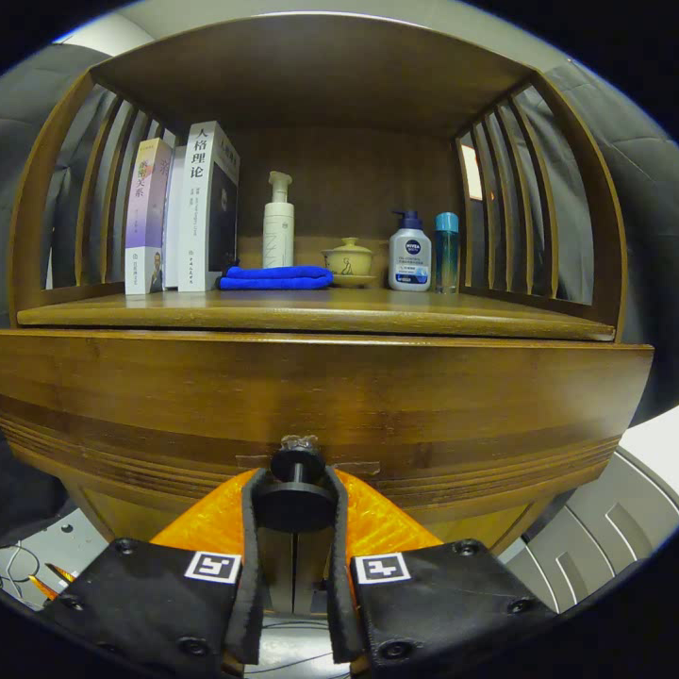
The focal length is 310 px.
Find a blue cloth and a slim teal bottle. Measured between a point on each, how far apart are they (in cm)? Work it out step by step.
Blue cloth: pixel (285, 272), depth: about 35.5 cm
Slim teal bottle: pixel (444, 223), depth: about 38.7 cm
Difference across the image: about 25.6 cm
Depth difference = 38.7 - 35.5 = 3.2 cm
Distance = sqrt(difference across the image^2 + depth difference^2) = sqrt(25.6^2 + 3.2^2) = 25.8 cm
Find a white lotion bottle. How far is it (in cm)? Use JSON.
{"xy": [277, 213], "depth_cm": 38.2}
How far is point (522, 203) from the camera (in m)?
0.27
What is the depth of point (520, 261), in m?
0.31
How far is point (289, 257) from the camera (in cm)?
40.3
